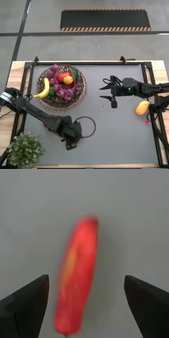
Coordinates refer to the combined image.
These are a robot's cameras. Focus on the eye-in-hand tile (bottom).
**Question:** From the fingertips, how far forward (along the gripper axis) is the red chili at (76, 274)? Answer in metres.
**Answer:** Around 0.03 metres

